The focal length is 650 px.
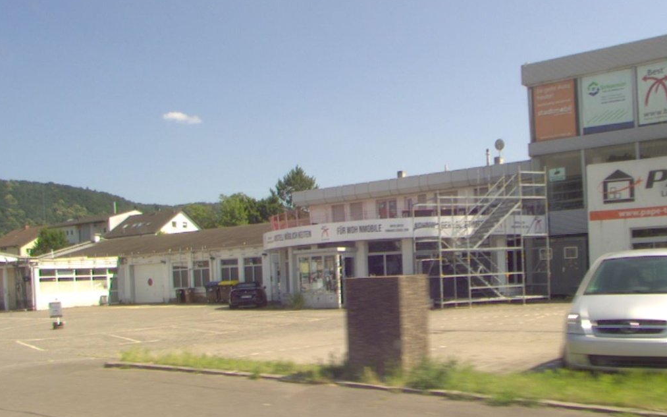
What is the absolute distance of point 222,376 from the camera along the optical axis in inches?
328

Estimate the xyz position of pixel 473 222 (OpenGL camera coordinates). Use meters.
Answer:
(5.88, -0.57, -26.91)

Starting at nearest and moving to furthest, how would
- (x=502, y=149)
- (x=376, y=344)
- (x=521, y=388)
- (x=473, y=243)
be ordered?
(x=521, y=388) < (x=376, y=344) < (x=473, y=243) < (x=502, y=149)

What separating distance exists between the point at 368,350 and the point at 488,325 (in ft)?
37.6

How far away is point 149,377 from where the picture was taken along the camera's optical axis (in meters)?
8.46

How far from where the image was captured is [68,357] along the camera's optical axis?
476 inches

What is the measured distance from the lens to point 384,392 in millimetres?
6811

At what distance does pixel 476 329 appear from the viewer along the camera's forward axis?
16.8m

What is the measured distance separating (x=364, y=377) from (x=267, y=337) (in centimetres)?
946

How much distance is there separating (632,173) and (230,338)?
764 inches

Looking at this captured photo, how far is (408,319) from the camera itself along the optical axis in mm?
7359

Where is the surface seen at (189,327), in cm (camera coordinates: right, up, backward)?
(-473, -379, -2133)

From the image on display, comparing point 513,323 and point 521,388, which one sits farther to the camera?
point 513,323

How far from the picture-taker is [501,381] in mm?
6982

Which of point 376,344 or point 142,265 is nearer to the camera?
point 376,344

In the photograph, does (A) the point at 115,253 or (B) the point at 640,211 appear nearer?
(B) the point at 640,211

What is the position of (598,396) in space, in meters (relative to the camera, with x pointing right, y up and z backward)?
(2.55, -1.73, -5.93)

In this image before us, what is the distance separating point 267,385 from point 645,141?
2573cm

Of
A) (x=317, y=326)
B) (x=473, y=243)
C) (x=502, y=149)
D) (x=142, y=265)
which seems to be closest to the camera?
(x=317, y=326)

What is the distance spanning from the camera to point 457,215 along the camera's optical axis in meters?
29.3

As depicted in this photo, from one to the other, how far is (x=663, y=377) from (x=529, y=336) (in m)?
8.65

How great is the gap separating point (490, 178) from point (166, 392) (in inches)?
1128

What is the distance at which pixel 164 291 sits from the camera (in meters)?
50.4
